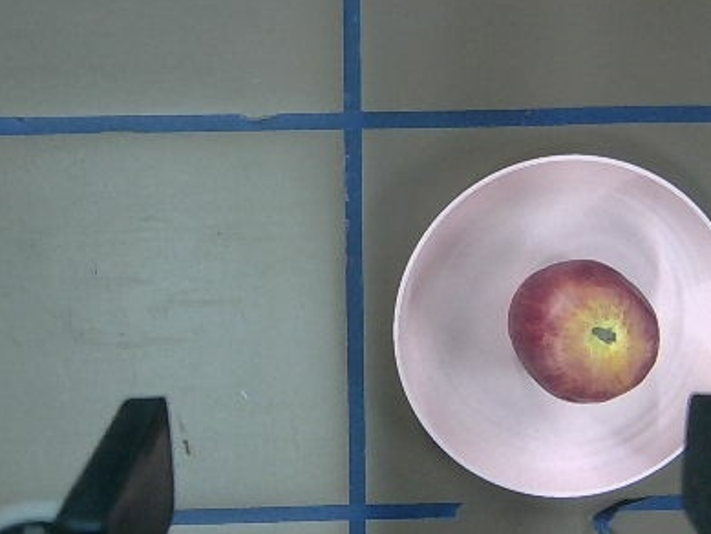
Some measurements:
Which edge of the photo, right or left, is the apple nearer to?
=> Right.
Which sideways error, left or right from the camera's view, does the apple have when the gripper is the reference?
=> Right.
